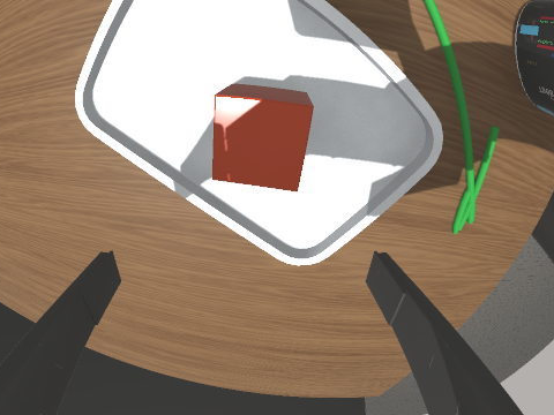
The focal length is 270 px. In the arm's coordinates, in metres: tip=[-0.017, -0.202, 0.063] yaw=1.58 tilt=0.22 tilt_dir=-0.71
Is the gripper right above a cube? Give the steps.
Cube: at (261, 135)
Going straight down, the gripper lands at: (259, 191)
Gap right in the image ≈ 0.002 m
Gap up in the image ≈ 0.046 m
Image right, in the arm's axes = (cos(yaw), sin(yaw)) = (cos(1.58), sin(1.58)) = (-0.009, 1.000)
Image up, in the arm's axes = (-sin(yaw), cos(yaw)) = (-1.000, -0.009)
Move = gap right · image right + gap up · image up = 0.002 · (-0.009, 1.000) + 0.046 · (-1.000, -0.009) = (-0.046, 0.002) m
Goal = tip + move = (-0.017, -0.202) + (-0.046, 0.002) = (-0.063, -0.200) m
Length of the move = √((-0.046)² + 0.002²) = 0.046 m
Lined up (within 0.02 m)? 0.046 ≥ 0.02, so no
